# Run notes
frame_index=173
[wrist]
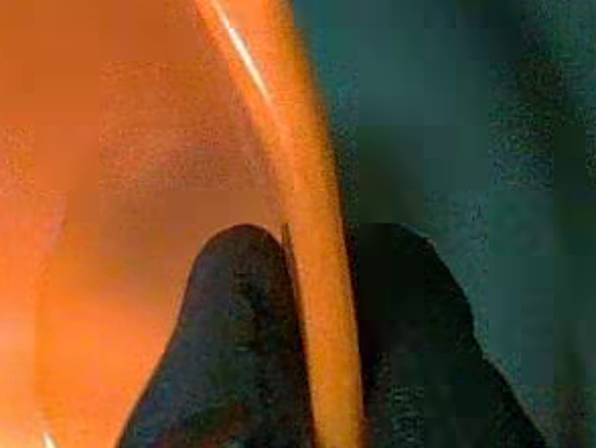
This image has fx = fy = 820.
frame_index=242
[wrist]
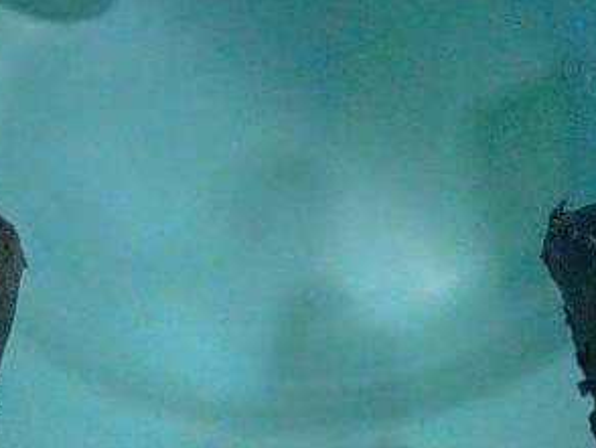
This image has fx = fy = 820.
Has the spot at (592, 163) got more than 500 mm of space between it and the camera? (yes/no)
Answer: no
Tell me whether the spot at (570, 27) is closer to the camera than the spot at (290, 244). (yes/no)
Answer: no
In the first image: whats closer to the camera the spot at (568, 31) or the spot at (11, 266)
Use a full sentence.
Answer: When the spot at (568, 31) and the spot at (11, 266) are compared by distance to the camera, the closer is the spot at (568, 31).
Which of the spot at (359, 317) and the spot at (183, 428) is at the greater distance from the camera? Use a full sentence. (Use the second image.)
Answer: Between the spot at (359, 317) and the spot at (183, 428), the one lying at greater depth is the spot at (359, 317).
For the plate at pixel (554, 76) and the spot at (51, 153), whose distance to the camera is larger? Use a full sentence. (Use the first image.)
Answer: Comparing the plate at pixel (554, 76) with the spot at (51, 153), the object at greater depth is the spot at (51, 153).
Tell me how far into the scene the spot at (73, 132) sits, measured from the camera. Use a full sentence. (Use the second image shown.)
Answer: From where the picture was taken, the spot at (73, 132) is about 200 mm away.
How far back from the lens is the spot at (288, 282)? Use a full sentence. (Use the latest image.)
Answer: From the lens, the spot at (288, 282) is about 177 mm away.
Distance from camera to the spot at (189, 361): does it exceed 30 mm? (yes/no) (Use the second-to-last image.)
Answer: yes
